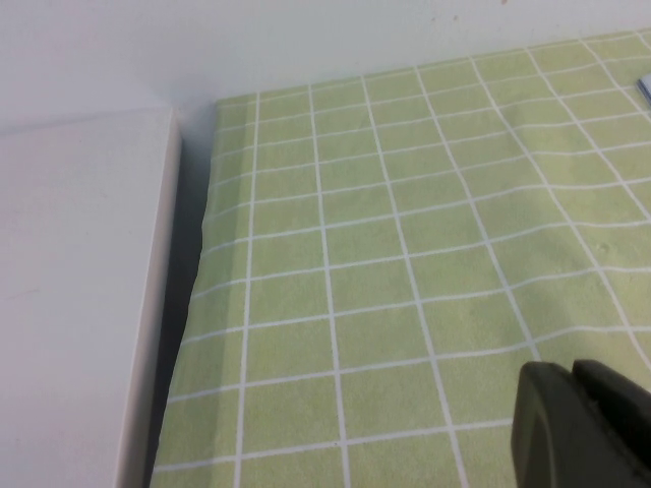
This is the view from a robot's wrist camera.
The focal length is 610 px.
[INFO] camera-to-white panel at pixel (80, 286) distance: 389 mm
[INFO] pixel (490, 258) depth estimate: 352 mm
